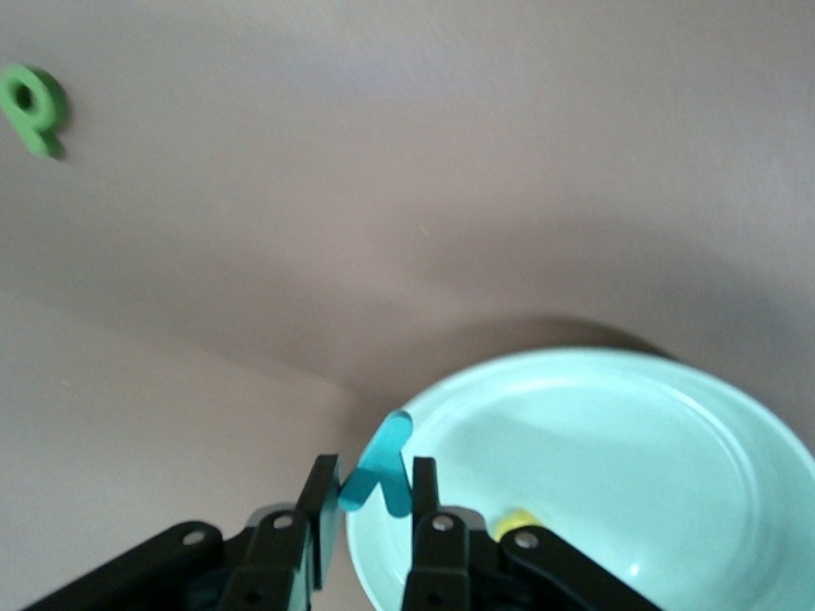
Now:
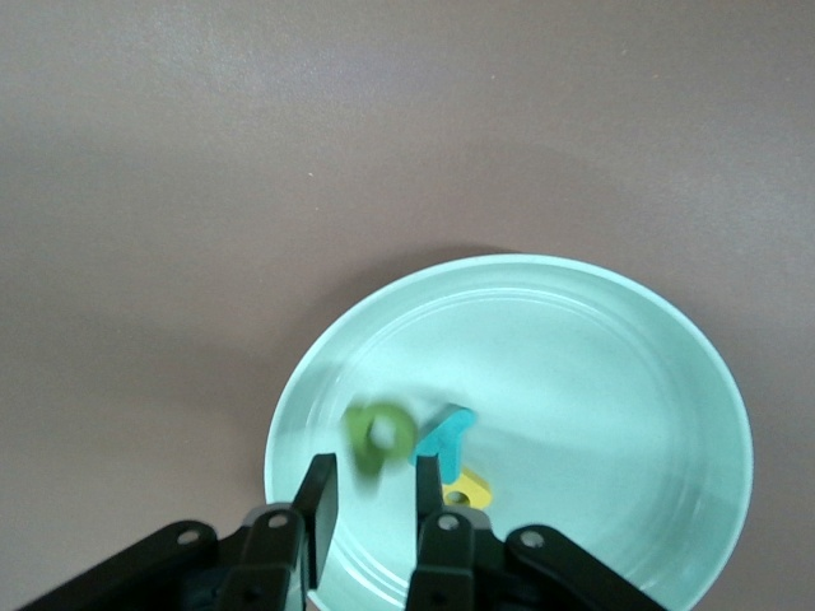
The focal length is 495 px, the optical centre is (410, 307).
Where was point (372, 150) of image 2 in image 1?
[491, 216]
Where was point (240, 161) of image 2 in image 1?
[355, 209]
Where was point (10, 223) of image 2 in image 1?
[134, 240]
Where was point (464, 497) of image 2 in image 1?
hidden
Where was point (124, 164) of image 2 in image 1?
[242, 199]
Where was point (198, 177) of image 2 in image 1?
[312, 220]
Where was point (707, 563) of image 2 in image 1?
out of view
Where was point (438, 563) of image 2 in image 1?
on the gripper
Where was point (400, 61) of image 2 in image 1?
[535, 129]
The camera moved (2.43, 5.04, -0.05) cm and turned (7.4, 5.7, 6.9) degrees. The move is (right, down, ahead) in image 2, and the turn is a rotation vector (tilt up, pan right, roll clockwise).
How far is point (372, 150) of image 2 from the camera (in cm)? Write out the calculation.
Same point in image 1: (491, 216)
Lens distortion: small
With the camera's turn undone = (491, 216) rotated by (-7.4, -5.7, -6.9) degrees = (433, 276)
Shift in y = 276 - 150 = 126 px
Pixels from centre = 276 - 307 = -31 px
Depth = (focal length · move down - pixels from centre · move ahead) / shift = (495 · 5.04 - (-31) · (-0.05)) / 126 = (2494.8 - 1.55) / 126 = 2493.25 / 126 = 19.8 cm
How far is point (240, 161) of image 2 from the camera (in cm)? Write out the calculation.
Same point in image 1: (355, 209)
Lens distortion: small
With the camera's turn undone = (355, 209) rotated by (-7.4, -5.7, -6.9) degrees = (298, 283)
Shift in y = 283 - 161 = 122 px
Pixels from centre = 283 - 307 = -24 px
Depth = (focal length · move down - pixels from centre · move ahead) / shift = (495 · 5.04 - (-24) · (-0.05)) / 122 = (2494.8 - 1.2) / 122 = 2493.6 / 122 = 20.4 cm
